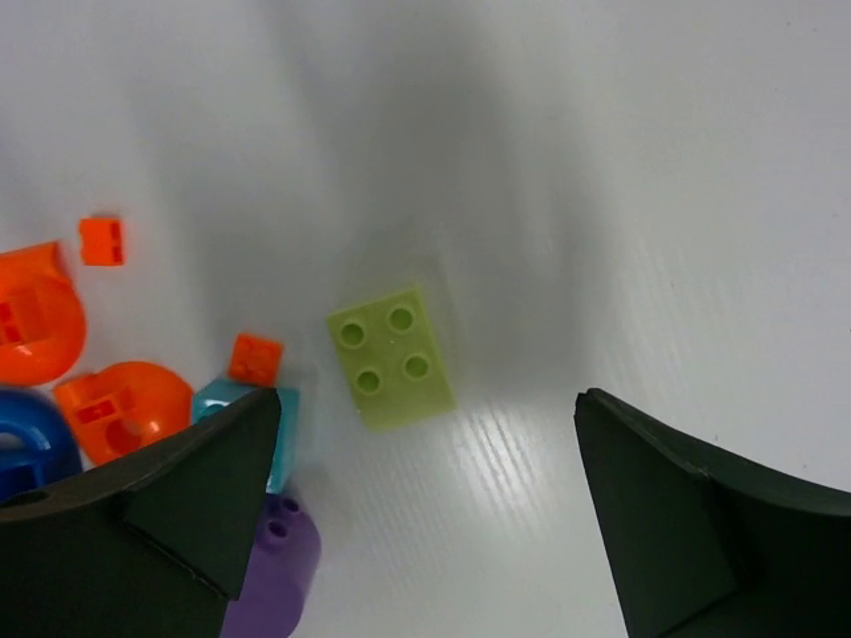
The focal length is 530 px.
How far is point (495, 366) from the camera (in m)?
0.189
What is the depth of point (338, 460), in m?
0.195
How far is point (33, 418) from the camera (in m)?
0.183
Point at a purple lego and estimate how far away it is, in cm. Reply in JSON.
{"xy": [267, 610], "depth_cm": 17.1}
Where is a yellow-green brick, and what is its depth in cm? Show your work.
Pixel: (388, 352)
Endpoints: (372, 301), (410, 422)
Apparent size = sqrt((410 - 372)^2 + (422 - 301)^2) = 127 px
Physical size: about 4.4 cm
Distance from the camera = focal length * physical size / apparent size = 530 * 4.4 / 127 = 18.4 cm
